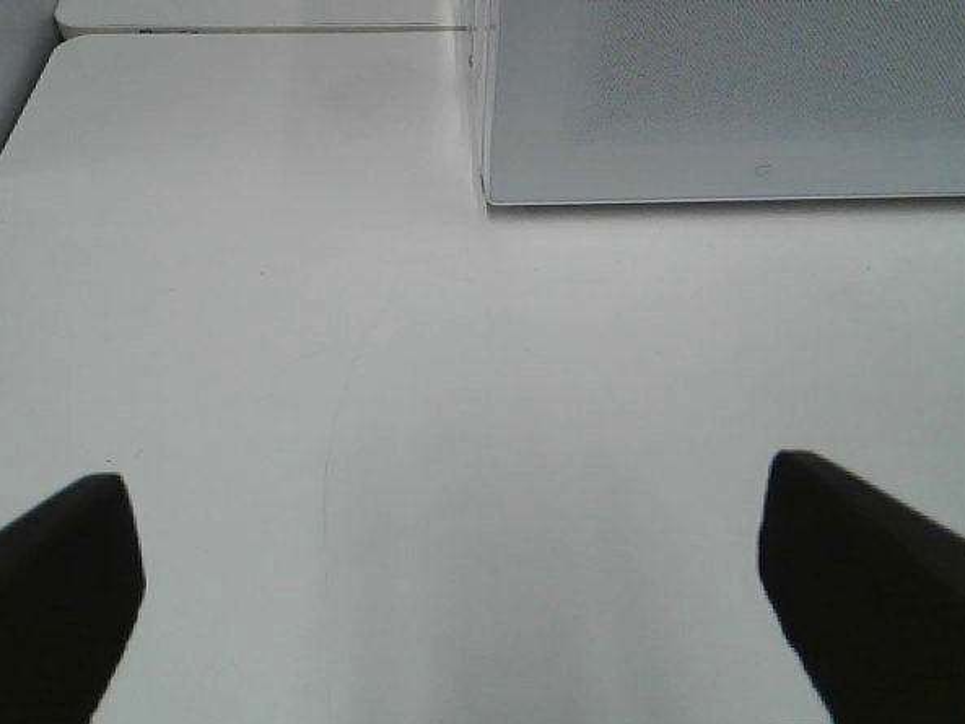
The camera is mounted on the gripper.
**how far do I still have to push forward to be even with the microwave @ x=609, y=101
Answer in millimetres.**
About 390 mm.

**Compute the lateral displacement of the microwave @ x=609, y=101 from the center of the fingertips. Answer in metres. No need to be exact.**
0.10 m to the right.

